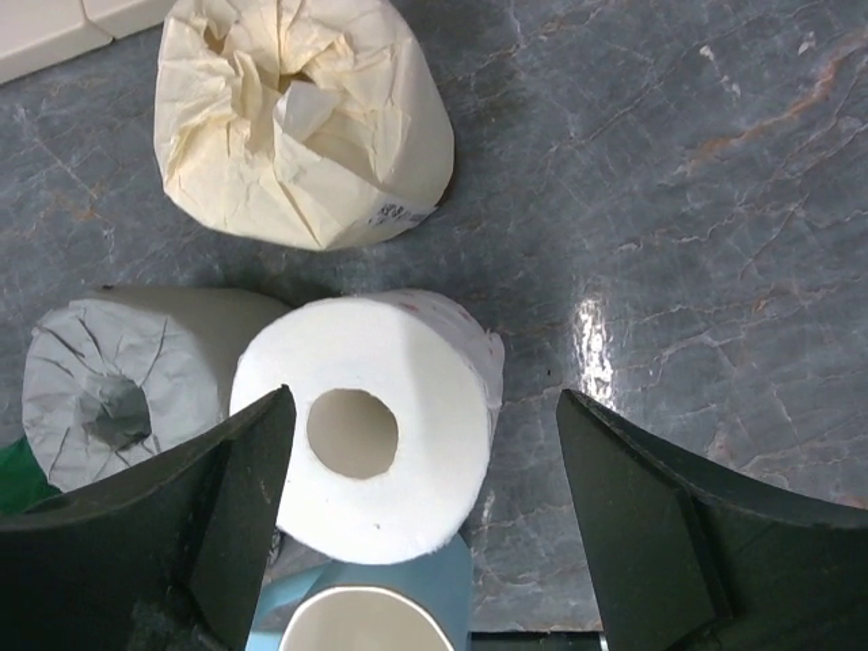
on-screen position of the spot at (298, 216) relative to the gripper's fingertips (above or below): Above.
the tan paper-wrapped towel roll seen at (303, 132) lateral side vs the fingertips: Left.
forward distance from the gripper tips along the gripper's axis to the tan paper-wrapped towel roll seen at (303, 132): 9.3 cm.
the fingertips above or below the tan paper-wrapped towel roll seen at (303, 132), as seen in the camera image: Below.
